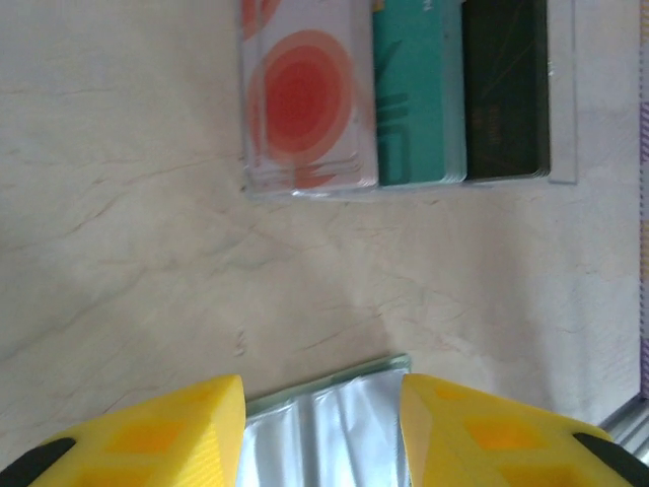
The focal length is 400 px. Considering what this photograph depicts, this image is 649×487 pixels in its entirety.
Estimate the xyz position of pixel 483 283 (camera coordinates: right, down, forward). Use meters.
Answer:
(0.124, 0.029, 0.299)

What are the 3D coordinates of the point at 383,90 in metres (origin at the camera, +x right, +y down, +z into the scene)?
(0.026, -0.061, 0.158)

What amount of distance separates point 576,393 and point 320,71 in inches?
16.81

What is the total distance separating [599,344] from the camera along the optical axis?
0.447 meters

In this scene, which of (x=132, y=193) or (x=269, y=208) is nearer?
(x=132, y=193)

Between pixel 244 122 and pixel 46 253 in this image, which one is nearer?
pixel 46 253

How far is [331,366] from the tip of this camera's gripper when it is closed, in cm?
12.1

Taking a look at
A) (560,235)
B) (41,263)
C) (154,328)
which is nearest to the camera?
(41,263)

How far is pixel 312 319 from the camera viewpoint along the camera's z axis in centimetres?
20.3

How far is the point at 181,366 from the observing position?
16.2 cm

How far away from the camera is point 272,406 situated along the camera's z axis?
186 millimetres

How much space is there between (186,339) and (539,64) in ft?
0.560

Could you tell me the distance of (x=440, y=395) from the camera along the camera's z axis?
78 mm

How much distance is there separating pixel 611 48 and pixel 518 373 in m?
0.406

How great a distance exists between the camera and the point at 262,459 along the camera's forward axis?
0.574ft

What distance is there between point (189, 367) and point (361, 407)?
95mm

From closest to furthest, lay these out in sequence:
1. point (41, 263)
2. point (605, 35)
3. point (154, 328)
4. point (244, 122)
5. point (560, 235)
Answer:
point (41, 263), point (154, 328), point (244, 122), point (560, 235), point (605, 35)

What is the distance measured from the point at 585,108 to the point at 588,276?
180mm

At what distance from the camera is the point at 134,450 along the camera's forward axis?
6.4cm

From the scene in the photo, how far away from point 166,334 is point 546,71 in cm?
17.4

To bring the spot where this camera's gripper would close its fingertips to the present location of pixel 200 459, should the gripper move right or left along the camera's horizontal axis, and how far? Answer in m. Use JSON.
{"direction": "left", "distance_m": 0.019}

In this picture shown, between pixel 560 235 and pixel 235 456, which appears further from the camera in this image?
pixel 560 235

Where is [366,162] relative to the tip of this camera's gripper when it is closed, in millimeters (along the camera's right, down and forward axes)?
(17, -66, 58)

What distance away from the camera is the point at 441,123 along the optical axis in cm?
14.6

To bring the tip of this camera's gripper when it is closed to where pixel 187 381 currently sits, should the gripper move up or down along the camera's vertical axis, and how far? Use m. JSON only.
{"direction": "down", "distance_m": 0.022}

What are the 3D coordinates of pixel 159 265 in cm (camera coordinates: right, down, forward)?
(-6.3, 0.8, 15.7)

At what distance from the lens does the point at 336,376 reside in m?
0.209
